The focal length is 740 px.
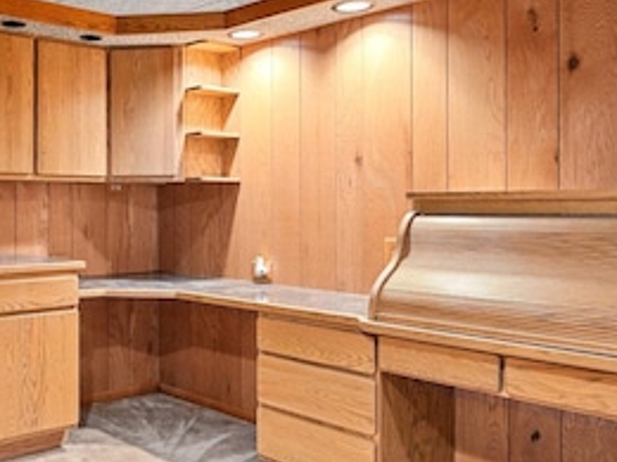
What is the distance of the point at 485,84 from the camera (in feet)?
11.4

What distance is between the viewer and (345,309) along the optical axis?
11.2 feet

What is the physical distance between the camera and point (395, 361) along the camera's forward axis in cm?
308

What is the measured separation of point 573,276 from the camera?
2803 mm

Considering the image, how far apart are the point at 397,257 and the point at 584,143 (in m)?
0.83

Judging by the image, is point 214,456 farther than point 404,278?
Yes

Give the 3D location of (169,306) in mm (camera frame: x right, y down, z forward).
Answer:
(-938, 511, 4895)

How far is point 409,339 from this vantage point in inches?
119

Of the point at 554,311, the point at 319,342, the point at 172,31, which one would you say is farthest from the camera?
the point at 172,31

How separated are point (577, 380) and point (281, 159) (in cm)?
209

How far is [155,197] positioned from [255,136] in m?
0.96

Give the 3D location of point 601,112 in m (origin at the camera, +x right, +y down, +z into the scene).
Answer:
(1.08, -0.47, 3.19)

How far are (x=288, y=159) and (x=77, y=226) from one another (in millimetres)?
1400

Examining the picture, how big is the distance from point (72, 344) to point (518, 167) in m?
2.26

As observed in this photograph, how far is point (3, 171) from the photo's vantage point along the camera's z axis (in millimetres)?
3703

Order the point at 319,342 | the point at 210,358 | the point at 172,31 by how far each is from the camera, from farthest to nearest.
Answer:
1. the point at 210,358
2. the point at 172,31
3. the point at 319,342

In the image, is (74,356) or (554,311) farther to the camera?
(74,356)

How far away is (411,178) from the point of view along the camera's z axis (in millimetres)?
3726

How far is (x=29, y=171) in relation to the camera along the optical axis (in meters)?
3.82

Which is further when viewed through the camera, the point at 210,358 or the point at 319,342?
the point at 210,358

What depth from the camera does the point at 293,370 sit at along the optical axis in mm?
3406

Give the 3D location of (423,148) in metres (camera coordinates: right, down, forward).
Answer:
(0.51, -0.40, 3.68)

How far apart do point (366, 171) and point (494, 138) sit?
0.66 meters
